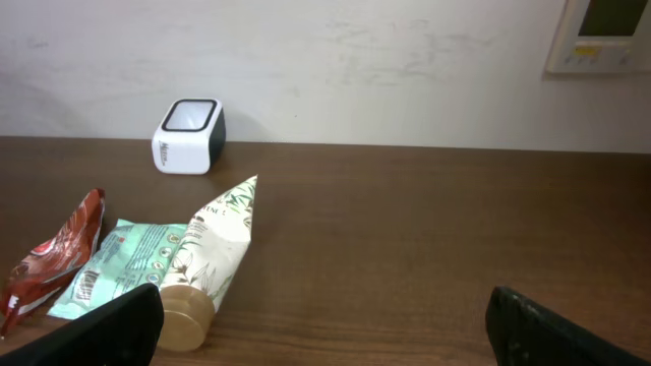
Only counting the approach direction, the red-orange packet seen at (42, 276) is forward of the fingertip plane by 16.6 centimeters.
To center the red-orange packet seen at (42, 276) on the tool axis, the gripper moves 26.1 centimeters to the left and 13.4 centimeters down.
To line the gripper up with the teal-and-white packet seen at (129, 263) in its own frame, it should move 17.7 centimeters to the left and 12.1 centimeters down.
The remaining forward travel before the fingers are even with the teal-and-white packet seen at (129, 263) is 16.7 centimeters.
